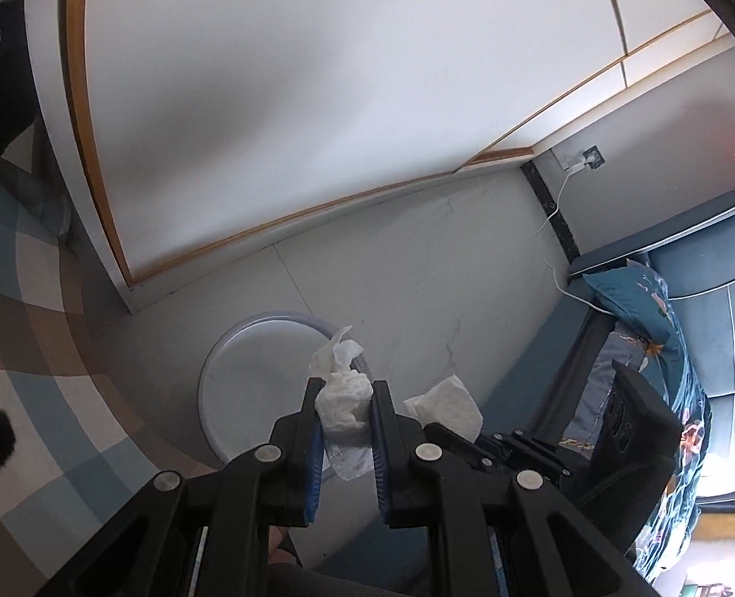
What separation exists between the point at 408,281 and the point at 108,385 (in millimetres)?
643

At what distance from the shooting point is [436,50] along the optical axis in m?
0.24

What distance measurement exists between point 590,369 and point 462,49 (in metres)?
0.64

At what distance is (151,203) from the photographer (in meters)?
0.24

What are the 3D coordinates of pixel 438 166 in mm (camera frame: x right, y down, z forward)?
(159, -289, 674)

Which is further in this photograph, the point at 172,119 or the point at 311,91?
the point at 311,91

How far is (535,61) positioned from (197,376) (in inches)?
27.71

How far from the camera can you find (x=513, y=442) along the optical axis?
0.19 m

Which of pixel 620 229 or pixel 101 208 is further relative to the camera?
pixel 620 229

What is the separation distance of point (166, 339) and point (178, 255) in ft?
0.56

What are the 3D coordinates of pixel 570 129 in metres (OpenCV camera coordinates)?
(0.847, -0.698, 1.035)

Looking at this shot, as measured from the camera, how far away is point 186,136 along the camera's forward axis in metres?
0.19

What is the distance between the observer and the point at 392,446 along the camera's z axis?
0.255 ft

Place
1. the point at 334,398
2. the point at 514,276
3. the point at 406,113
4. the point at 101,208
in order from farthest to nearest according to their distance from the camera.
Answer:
the point at 514,276, the point at 406,113, the point at 101,208, the point at 334,398

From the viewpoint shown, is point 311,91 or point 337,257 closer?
point 311,91

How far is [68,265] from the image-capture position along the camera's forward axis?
8.51 inches

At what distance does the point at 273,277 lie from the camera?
1.946ft

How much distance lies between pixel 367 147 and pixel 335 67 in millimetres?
191

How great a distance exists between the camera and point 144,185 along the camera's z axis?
21.1 centimetres

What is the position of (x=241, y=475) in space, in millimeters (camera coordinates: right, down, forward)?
(-28, 41, 64)

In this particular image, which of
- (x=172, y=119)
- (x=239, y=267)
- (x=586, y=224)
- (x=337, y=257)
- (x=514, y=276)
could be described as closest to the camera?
(x=172, y=119)

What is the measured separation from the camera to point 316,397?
98 millimetres

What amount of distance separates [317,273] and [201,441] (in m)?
0.38
